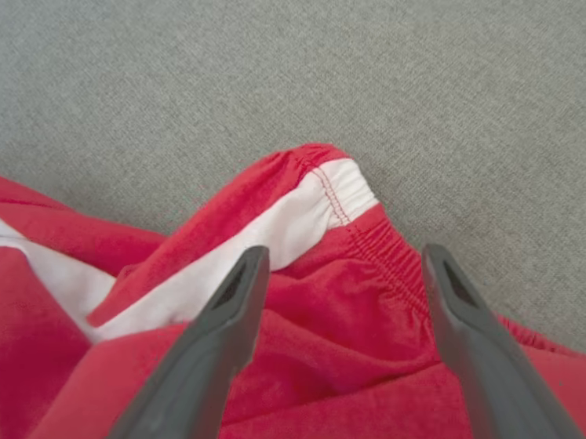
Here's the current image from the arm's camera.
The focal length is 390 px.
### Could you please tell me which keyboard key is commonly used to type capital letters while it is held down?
The Shift key

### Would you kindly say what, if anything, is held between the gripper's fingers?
Nothing appears to be gripped

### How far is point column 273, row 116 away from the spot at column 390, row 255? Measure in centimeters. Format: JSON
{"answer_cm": 8.5}

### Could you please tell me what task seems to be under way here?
The gripper seems to be handling a piece of clothing or cloth, perhaps to fold or arrange it.

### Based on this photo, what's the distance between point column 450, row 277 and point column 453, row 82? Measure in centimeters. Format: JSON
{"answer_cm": 11.1}

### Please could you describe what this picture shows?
Two dark gripper fingers are open over a crumpled red fabric item with a white stripe and a stitched edge, lying on a plain grey surface.

